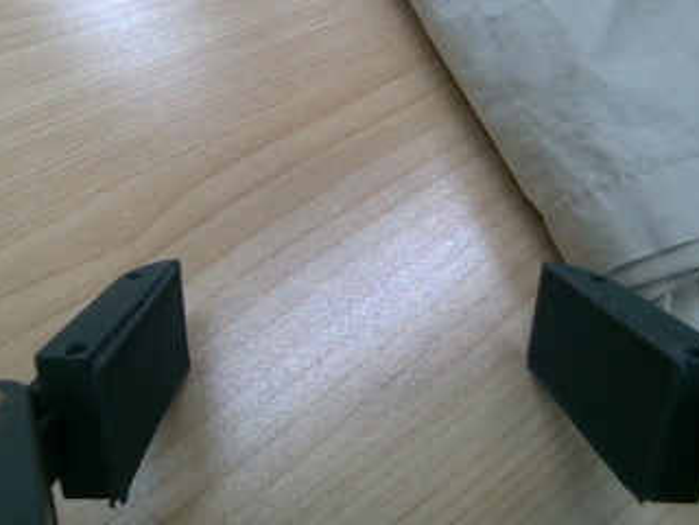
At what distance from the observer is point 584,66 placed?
0.416 ft

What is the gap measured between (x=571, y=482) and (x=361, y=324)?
52 millimetres

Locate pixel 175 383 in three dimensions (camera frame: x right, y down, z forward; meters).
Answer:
(-0.036, 0.025, 0.096)

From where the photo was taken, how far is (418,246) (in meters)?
0.120

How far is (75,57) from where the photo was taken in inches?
5.78

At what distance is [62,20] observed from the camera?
155mm

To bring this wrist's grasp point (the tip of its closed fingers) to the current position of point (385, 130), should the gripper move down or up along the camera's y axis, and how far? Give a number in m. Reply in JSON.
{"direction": "up", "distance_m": 0.046}

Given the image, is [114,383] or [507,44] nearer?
[114,383]

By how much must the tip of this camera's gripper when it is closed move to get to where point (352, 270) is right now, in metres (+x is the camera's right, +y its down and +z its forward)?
(-0.002, -0.006, 0.002)

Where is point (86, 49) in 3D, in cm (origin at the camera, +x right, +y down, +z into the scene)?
(-8.6, -7.0, 14.9)

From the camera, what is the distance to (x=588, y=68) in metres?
0.126

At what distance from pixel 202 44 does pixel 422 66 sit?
0.237 feet

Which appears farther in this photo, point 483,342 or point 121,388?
point 483,342

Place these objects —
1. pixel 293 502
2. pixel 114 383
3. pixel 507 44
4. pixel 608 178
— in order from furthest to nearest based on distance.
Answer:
pixel 507 44
pixel 608 178
pixel 293 502
pixel 114 383

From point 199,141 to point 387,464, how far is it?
98 mm

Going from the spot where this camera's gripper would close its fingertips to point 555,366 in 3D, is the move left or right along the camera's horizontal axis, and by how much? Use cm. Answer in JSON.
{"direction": "right", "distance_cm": 3.4}

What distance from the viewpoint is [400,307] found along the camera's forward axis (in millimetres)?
112

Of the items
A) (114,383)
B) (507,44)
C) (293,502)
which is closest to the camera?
(114,383)

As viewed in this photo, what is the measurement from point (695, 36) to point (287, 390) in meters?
0.152

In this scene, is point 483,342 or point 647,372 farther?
point 483,342

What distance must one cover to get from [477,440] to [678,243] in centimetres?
6.0

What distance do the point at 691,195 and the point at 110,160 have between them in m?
0.143

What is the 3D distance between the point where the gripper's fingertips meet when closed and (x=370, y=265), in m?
0.008

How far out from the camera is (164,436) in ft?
0.311

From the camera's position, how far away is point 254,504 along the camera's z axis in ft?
0.296

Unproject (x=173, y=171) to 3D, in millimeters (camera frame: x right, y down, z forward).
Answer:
(-48, -25, 127)

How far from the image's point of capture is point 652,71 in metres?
0.131
